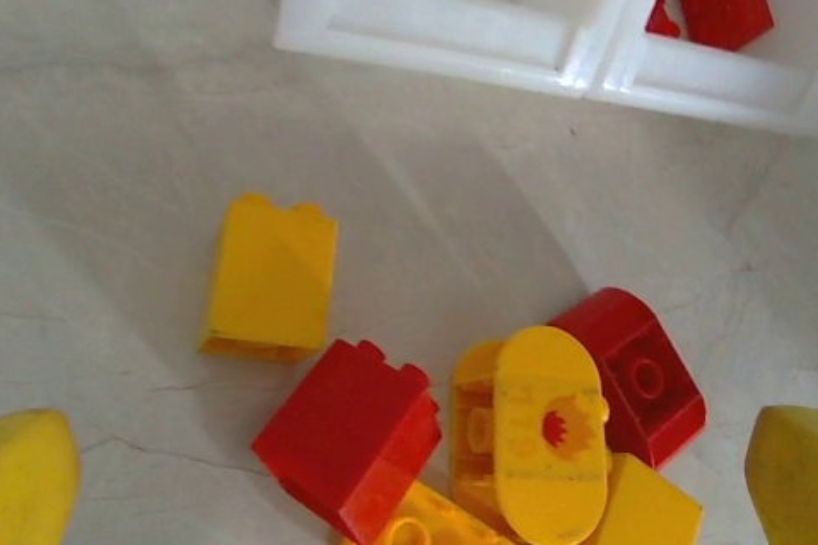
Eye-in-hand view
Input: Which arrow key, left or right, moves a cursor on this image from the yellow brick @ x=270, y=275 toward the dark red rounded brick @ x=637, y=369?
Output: right
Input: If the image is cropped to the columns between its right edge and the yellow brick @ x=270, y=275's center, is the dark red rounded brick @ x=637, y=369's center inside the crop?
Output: yes
